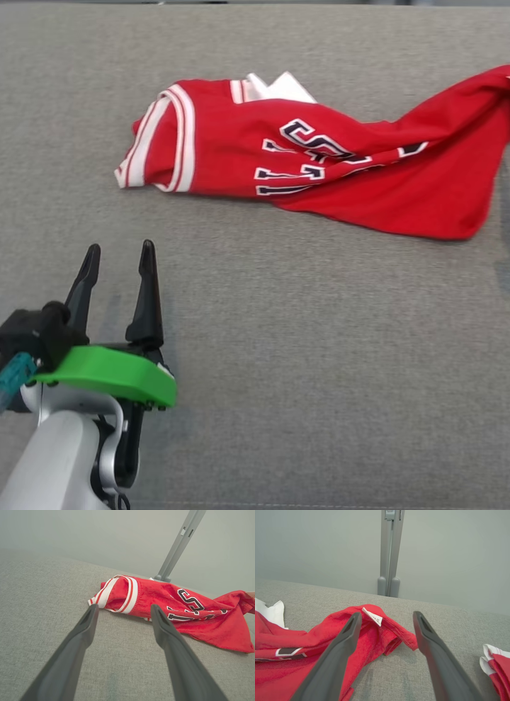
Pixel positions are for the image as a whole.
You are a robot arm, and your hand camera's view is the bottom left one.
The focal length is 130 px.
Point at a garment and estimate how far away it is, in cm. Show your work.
Position in the image: (189, 615)
Edges: (97, 593), (246, 622)
Size in the image = sqrt((246 - 97)**2 + (622 - 593)**2) = 152 px
Physical size ~ 28.9 cm
Distance from the camera = focal length * physical size / size in the image = 130 * 28.9 / 152 = 24.7 cm
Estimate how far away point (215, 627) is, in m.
0.248
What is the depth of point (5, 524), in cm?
49.2
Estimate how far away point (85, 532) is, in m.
0.508
